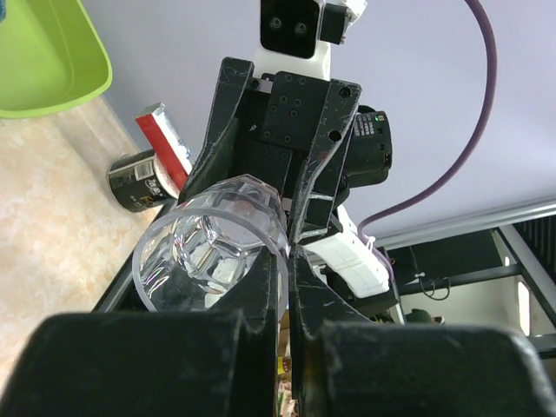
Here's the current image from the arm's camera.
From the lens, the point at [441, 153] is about 71.4 cm away.
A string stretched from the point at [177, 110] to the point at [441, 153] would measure 56.5 cm.
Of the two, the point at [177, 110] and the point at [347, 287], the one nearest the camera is the point at [347, 287].
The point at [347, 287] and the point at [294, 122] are 34.7 cm apart.
